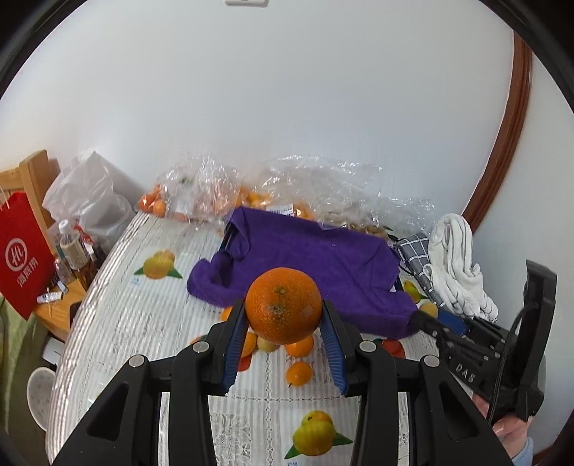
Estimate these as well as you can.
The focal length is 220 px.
camera range to the orange at pixel column 283, row 305: 0.101 m.
camera range to point column 443, row 185: 0.509 m.
camera range to point column 197, row 427: 0.041 m.
camera range to point column 368, row 258: 0.434 m.
camera range to point column 107, row 305: 0.249 m.
camera range to point column 347, row 242: 0.455 m.
